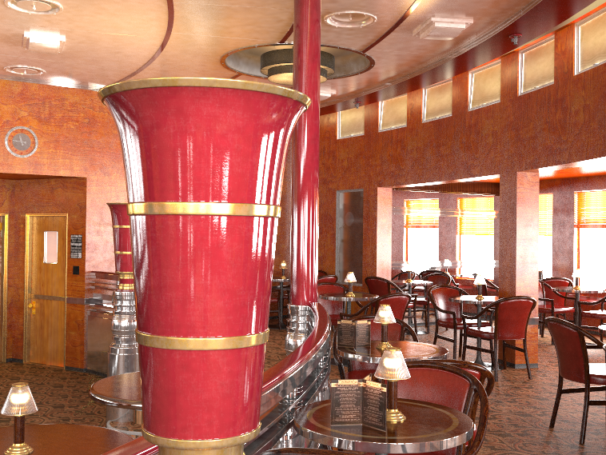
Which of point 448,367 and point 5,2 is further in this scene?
point 5,2

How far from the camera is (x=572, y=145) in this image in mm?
6448

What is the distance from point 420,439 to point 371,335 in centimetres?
264

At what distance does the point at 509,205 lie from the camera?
7.54 m

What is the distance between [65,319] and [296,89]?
5.32 m

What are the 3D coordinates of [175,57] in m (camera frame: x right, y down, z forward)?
(-1.33, -1.78, 7.40)

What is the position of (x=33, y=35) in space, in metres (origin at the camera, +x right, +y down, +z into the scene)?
(-2.52, -1.80, 6.63)

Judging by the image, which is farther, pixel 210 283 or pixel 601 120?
pixel 601 120

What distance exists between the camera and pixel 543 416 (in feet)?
17.9

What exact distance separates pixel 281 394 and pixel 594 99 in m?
4.73

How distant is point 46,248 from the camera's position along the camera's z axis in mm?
9399

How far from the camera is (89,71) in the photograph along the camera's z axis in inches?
320

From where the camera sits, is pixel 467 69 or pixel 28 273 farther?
pixel 28 273

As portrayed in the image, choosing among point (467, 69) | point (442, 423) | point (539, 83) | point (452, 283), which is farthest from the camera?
point (452, 283)

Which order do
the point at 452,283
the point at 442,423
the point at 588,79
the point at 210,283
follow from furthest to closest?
the point at 452,283 → the point at 588,79 → the point at 442,423 → the point at 210,283

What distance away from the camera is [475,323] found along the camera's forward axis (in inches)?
298

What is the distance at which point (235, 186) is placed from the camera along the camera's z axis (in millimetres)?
1190

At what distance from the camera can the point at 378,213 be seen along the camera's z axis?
10152 millimetres

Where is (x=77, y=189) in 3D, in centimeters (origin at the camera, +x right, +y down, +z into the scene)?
(-286, -49, 898)

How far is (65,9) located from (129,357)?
117 inches

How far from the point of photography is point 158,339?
121cm

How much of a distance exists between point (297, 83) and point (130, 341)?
2.70m

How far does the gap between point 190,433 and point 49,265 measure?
8.73m
